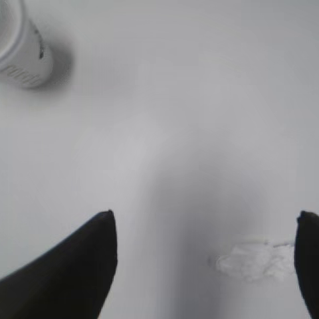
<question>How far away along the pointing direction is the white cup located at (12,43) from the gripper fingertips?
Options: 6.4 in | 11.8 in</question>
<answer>6.4 in</answer>
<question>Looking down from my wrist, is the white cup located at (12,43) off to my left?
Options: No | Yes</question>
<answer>Yes</answer>
